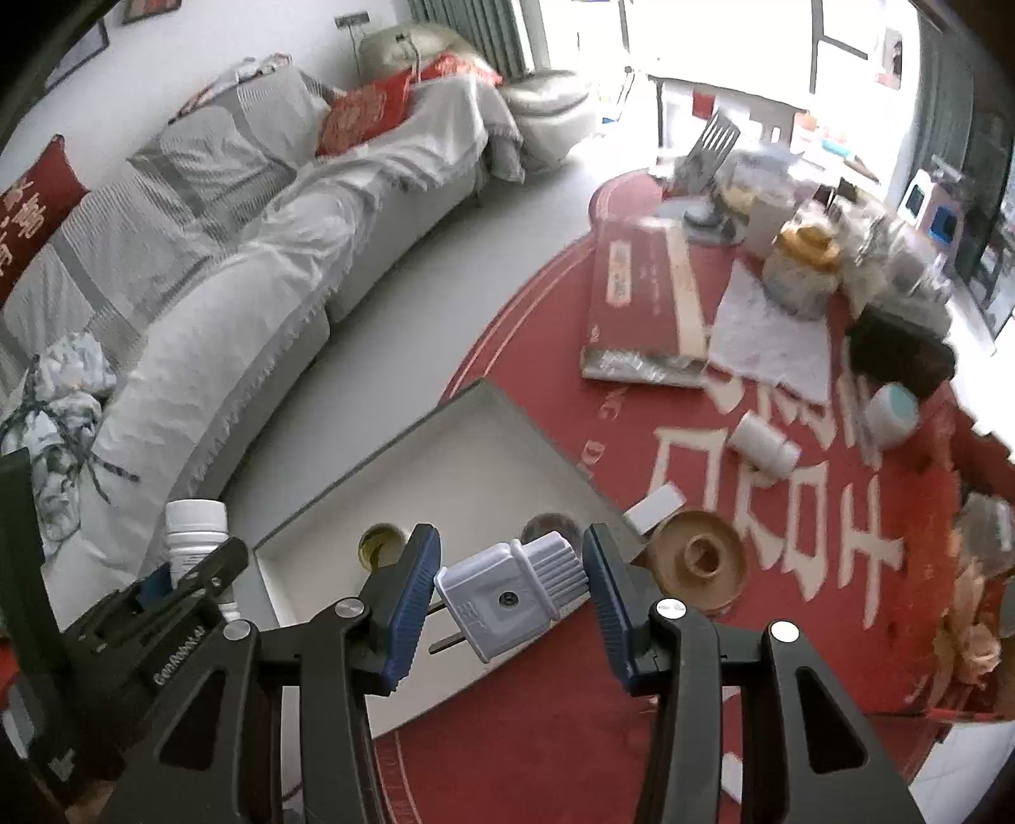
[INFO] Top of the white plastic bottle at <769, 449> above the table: 35 mm
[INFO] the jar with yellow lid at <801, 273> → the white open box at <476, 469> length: 428 mm
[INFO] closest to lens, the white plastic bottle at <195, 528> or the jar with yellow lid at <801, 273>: the white plastic bottle
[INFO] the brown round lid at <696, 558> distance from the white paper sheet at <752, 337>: 264 mm
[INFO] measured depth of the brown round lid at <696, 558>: 261 mm
